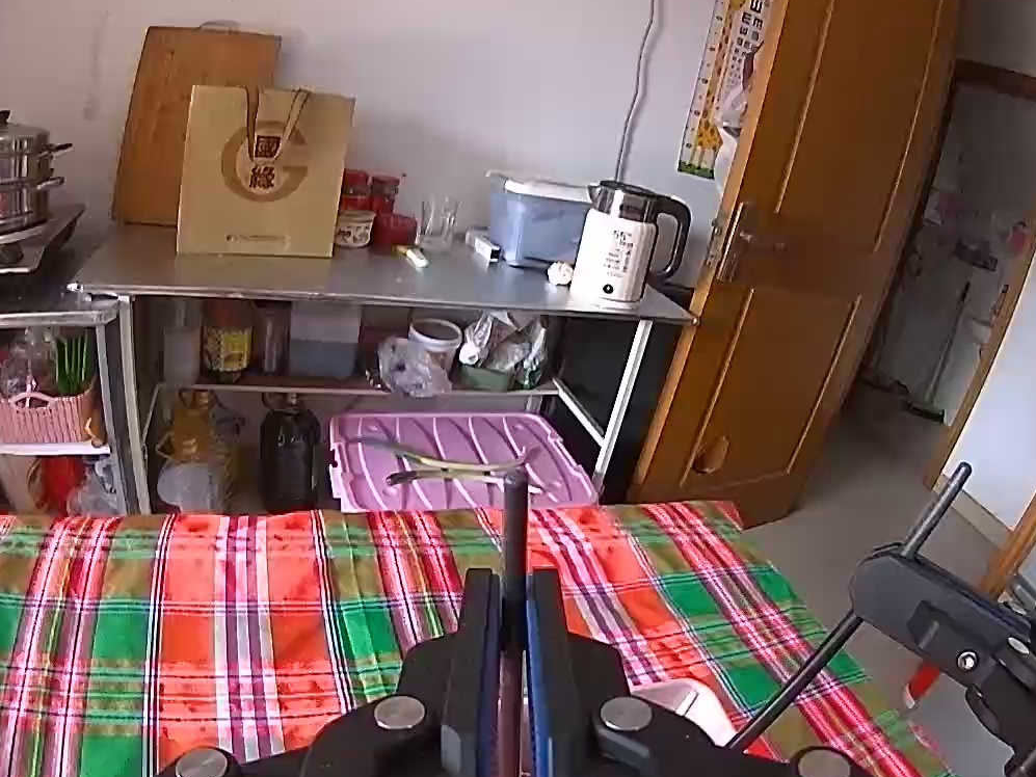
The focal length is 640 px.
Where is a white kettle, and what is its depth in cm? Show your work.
Location: (618, 236)
Opposite edges: (618, 305), (645, 188)
Size in pixels = sqrt((645 - 618)**2 + (305 - 188)**2) = 120 px
Physical size ~ 24.1 cm
Depth = focal length * physical size / size in pixels = 640 * 24.1 / 120 = 128.5 cm
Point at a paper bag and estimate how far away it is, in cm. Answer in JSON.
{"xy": [261, 152], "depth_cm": 103.0}
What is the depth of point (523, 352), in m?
1.600
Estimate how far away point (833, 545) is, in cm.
202.6
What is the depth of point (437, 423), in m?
1.517
